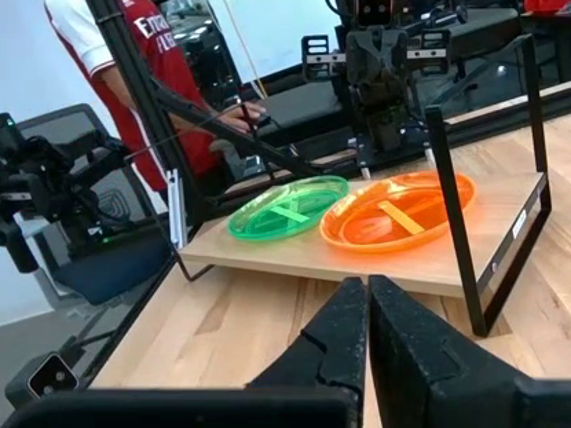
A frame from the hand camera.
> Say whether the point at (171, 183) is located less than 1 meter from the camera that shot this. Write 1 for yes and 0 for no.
1
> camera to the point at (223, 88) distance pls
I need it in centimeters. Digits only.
337.1
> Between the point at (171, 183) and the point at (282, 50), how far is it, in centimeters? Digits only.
252.1
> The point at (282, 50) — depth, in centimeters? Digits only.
306.1
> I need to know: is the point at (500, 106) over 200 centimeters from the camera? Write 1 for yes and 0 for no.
0
